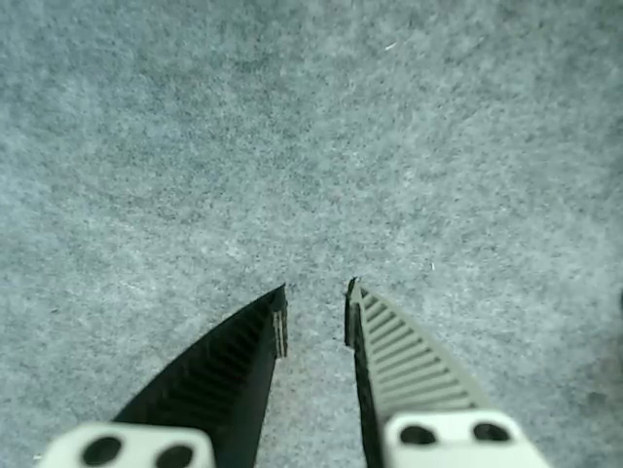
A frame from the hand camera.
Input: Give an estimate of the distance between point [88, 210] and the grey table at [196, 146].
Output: I get 1.7 in.
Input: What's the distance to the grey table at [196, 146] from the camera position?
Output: I'd estimate 5.4 in.
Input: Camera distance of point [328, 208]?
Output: About 5.7 in from the camera.
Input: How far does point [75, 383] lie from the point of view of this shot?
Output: Somewhere near 6.8 in.
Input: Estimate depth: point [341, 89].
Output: 5.2 in, roughly.
